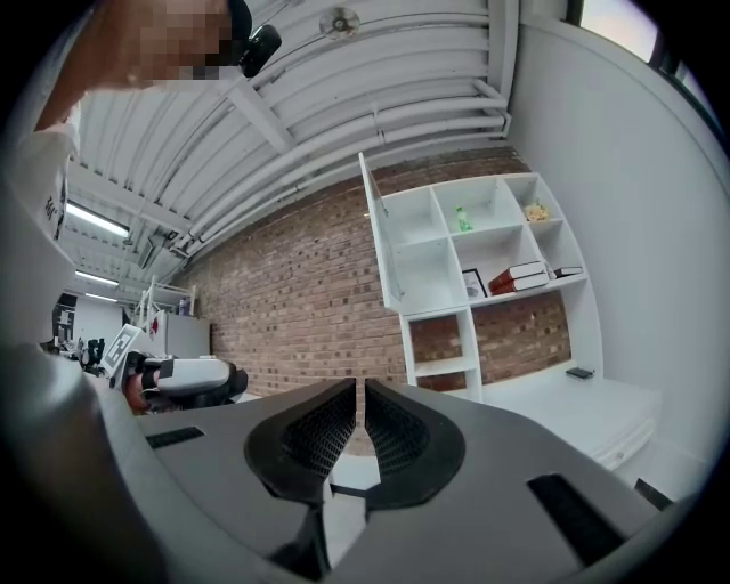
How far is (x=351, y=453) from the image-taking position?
0.907 metres

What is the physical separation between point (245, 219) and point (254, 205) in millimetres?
331

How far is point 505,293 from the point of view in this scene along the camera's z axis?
2.109 feet

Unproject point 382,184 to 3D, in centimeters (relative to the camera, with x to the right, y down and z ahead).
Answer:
(17.0, -88.4, 125.2)

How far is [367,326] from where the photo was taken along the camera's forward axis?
106.2cm

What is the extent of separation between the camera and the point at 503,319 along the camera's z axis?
2.650ft

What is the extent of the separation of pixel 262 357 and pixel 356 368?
841 millimetres

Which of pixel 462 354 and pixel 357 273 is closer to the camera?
pixel 462 354

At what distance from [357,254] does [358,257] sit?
0.020 m

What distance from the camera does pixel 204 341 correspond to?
1.489 meters

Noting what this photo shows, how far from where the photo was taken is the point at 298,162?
1331 mm

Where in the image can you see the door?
(387, 245)

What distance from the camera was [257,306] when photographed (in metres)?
1.410

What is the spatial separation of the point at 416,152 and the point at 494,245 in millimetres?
1024

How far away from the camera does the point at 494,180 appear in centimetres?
70.5

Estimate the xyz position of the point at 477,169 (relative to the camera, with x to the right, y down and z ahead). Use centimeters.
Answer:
(90.7, -97.3, 102.4)

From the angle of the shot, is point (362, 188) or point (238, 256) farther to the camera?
point (238, 256)

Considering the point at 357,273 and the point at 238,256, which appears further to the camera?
the point at 238,256
